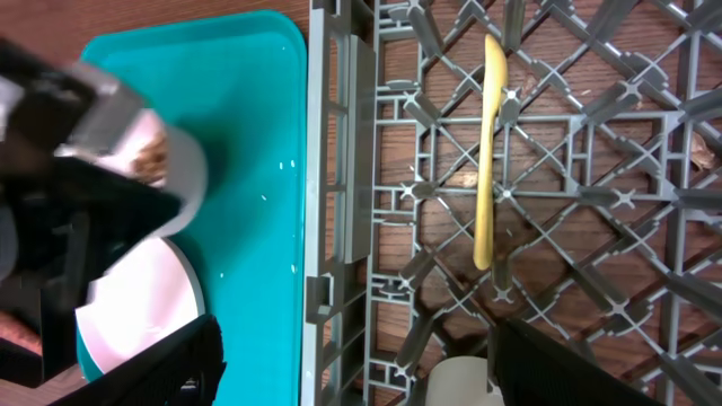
The lateral correction needed for the white cup at pixel <463, 387> is to the right.
Moving straight along its axis, the tool tip reaches the level of the grey dish rack at pixel <340, 169> after 16.7 cm.
The distance separating the yellow spoon at pixel <485, 169> from the fingertips is 18.3 cm.
From the hand's current position, the grey dish rack at pixel <340, 169> is to the left.
The along-axis distance from the fingertips to the white cup at pixel <463, 387> works out to 8.6 cm.
